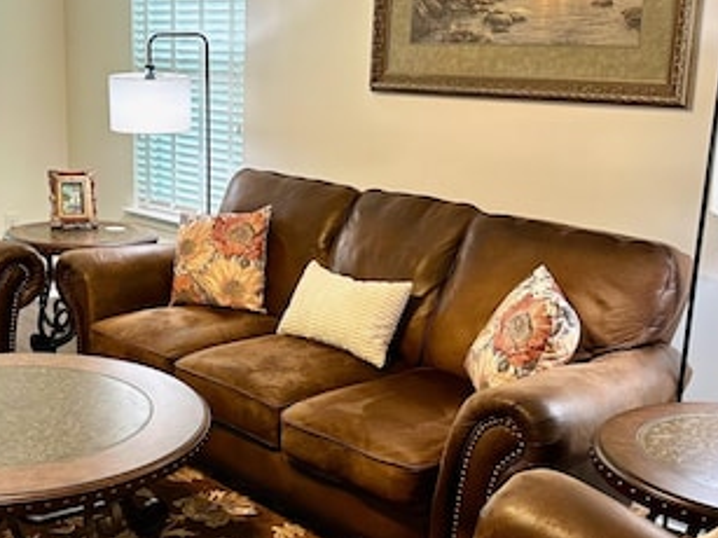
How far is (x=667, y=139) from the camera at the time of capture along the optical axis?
10.7 ft

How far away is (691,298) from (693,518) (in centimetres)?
103

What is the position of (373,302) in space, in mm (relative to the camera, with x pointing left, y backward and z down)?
(-42, -3380, 113)

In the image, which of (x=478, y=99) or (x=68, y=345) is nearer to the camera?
(x=478, y=99)

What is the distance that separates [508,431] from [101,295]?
1887 millimetres

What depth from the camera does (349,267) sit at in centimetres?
363

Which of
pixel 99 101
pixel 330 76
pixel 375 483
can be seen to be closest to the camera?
pixel 375 483

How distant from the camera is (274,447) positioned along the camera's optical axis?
3.05 m

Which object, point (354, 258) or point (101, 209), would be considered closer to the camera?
point (354, 258)

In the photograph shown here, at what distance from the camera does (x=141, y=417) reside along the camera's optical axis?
2.64 metres

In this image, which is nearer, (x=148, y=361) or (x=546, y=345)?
(x=546, y=345)

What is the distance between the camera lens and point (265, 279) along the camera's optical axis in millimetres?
3870

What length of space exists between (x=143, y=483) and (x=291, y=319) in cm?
132

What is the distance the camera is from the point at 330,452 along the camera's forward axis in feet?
9.31

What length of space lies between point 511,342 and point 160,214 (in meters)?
2.81

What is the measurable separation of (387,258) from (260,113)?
1344mm

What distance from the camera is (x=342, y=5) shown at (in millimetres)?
4151

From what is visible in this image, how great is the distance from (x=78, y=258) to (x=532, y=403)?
2.02 meters

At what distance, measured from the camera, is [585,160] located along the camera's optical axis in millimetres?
3477

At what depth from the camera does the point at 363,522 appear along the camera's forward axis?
287cm

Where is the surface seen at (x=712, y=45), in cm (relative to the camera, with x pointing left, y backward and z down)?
(-102, -314, -65)

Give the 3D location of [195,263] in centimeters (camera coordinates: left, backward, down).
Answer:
(64, -389, -2)

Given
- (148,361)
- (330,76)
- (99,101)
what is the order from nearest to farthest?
1. (148,361)
2. (330,76)
3. (99,101)
